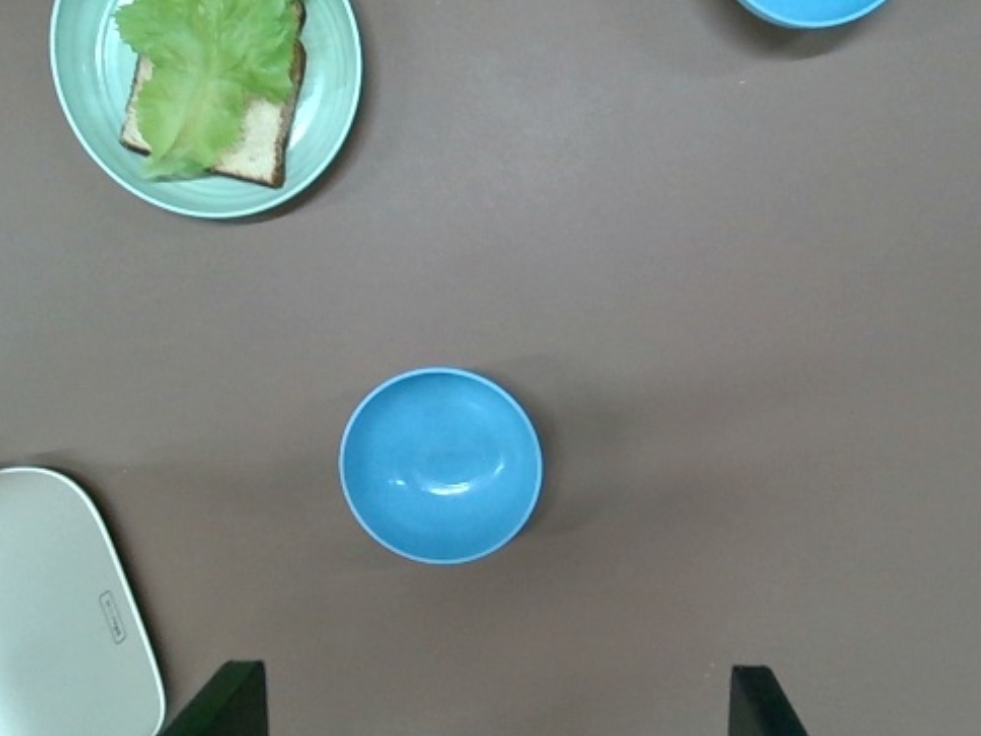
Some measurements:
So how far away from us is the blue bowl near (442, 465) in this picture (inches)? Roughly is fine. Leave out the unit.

22

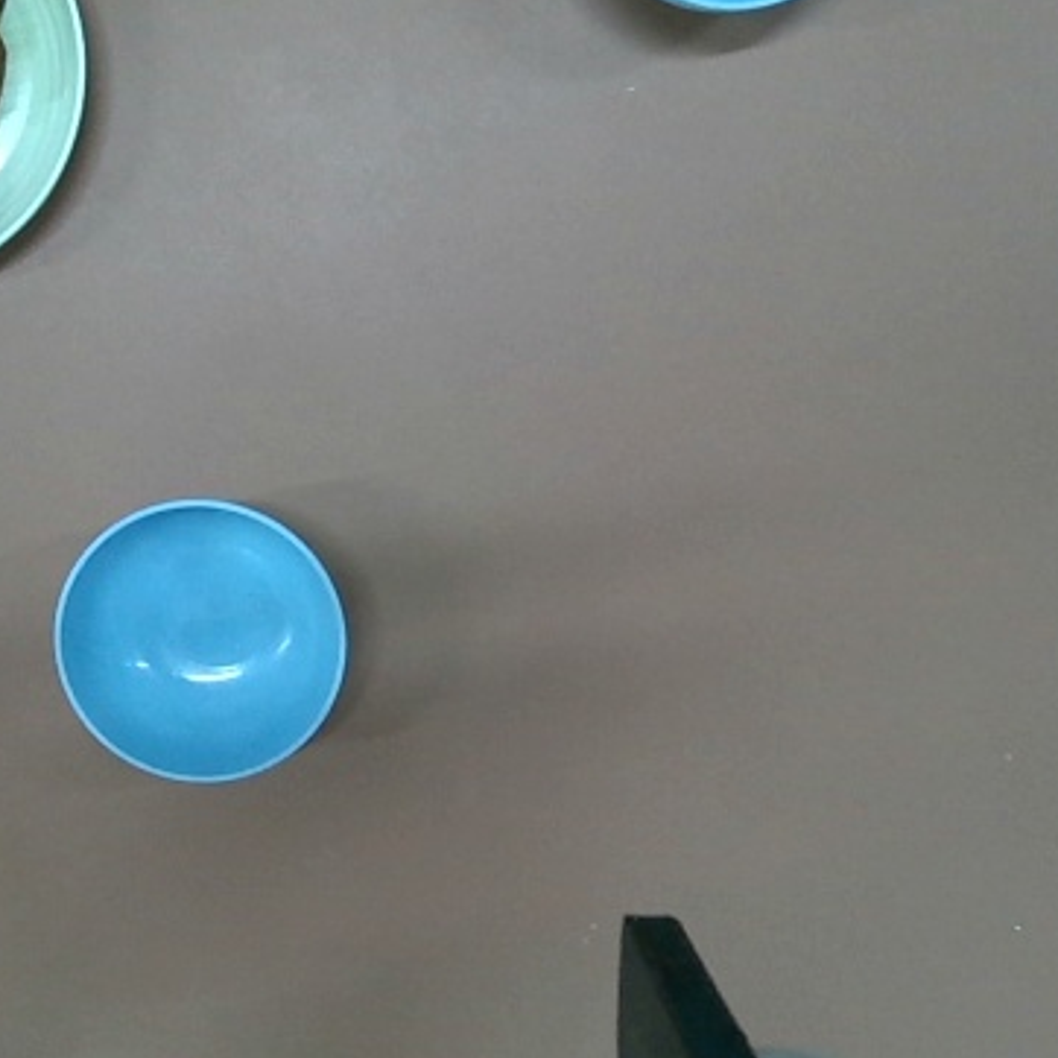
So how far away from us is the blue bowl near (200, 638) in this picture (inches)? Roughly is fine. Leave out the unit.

22

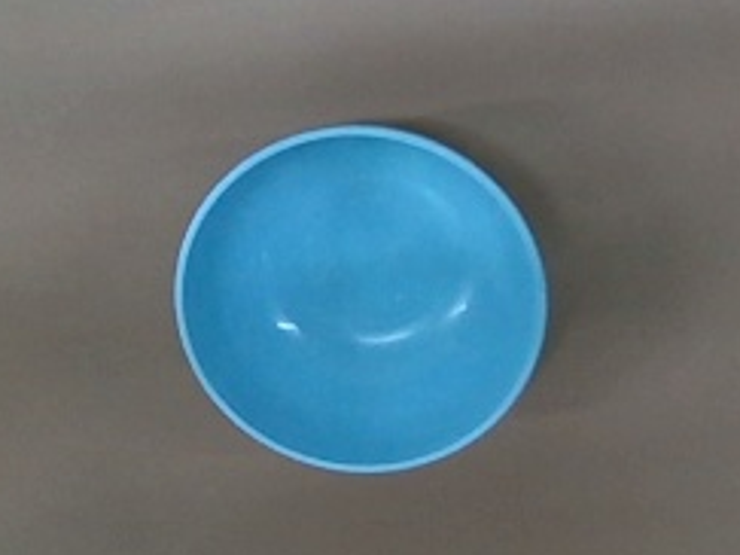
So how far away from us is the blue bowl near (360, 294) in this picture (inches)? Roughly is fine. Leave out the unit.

19

